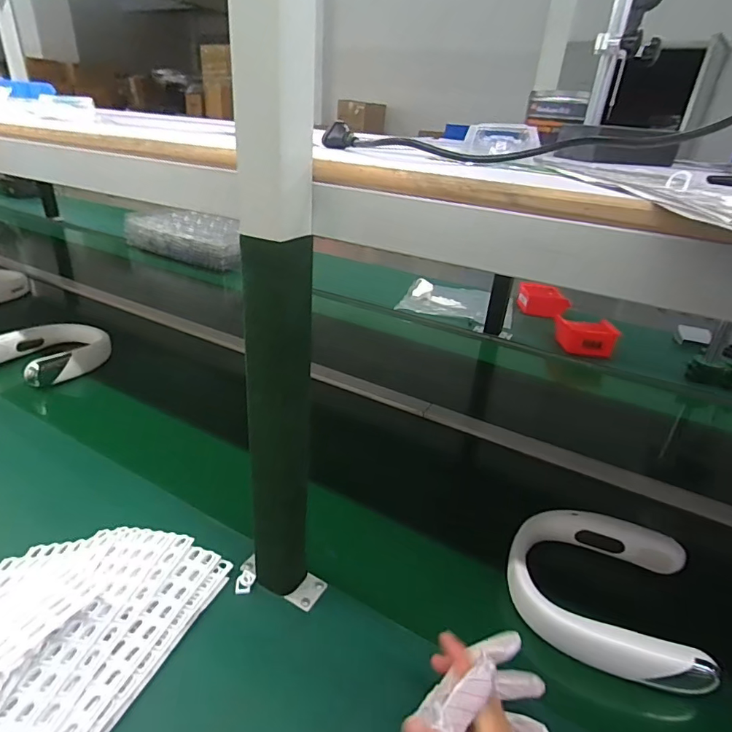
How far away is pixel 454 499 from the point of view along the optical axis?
4.250 feet

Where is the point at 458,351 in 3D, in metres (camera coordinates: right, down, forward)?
(0.274, -0.044, 1.380)

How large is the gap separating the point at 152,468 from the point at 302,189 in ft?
2.153

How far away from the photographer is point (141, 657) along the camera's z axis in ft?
1.451

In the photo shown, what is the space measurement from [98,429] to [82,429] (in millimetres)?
35

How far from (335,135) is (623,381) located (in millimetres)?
1079

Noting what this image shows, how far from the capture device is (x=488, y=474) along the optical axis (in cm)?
121.5

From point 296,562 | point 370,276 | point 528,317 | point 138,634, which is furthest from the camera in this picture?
point 370,276

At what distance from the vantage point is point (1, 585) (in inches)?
19.79

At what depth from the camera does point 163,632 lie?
464 millimetres

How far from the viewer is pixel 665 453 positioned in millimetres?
1226

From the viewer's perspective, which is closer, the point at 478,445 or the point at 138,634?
the point at 138,634

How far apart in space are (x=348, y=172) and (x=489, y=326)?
3.148 ft

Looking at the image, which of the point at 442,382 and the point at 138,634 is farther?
the point at 442,382

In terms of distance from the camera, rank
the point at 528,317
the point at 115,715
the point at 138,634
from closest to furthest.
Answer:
the point at 115,715 → the point at 138,634 → the point at 528,317

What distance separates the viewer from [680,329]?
4.411 feet

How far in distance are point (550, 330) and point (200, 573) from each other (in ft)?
3.535

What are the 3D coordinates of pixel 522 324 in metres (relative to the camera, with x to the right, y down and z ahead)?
(0.468, -0.123, 1.390)

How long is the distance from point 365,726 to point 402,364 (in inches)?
47.20

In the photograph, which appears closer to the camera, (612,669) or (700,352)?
(612,669)

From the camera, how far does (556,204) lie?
27.7cm

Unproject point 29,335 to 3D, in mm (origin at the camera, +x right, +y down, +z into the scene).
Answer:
(-715, -64, 987)

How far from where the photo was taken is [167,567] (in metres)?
0.514
